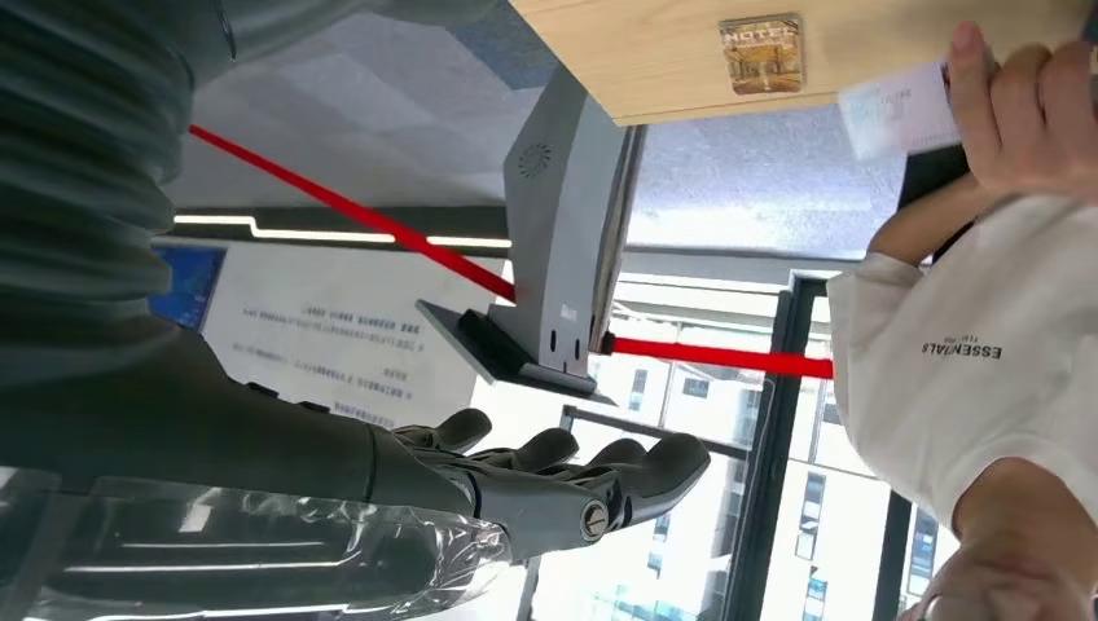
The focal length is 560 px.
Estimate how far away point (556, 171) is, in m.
1.33
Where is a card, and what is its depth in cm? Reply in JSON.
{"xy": [760, 39], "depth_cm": 42.1}
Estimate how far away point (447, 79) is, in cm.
224.8
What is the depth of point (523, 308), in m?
1.27
